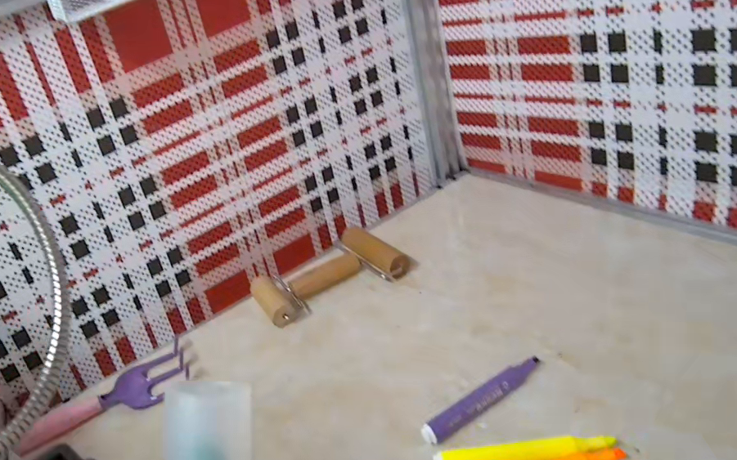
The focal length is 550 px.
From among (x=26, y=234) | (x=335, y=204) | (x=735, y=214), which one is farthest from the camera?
(x=335, y=204)

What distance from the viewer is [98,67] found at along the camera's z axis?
0.580 meters

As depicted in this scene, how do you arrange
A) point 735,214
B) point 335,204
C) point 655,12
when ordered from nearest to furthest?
point 655,12 → point 735,214 → point 335,204

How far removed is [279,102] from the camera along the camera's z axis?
74.3 centimetres

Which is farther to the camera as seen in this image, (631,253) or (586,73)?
(586,73)

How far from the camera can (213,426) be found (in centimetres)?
9.2

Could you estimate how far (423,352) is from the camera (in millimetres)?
572

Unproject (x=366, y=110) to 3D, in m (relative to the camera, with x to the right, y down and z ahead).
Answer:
(-0.009, -0.165, 0.837)

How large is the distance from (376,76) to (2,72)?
0.512 m

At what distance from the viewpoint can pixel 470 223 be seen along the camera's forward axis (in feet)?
2.489

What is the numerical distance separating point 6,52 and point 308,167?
0.427 m

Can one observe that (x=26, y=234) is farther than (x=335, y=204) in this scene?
No

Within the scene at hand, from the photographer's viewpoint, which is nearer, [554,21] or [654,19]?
[654,19]

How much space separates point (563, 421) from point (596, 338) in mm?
97

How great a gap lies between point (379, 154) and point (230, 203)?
0.253 m

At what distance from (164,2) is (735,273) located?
2.032 feet

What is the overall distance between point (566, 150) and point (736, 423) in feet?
1.310

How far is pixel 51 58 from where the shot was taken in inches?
21.42

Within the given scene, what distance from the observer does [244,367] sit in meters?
0.593

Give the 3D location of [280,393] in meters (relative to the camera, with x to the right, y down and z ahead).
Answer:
(-0.089, 0.151, 0.551)

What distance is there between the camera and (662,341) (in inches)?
21.40

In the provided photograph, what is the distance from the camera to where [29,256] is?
1.923 ft

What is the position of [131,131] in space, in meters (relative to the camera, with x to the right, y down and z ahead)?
(-0.288, -0.114, 0.624)
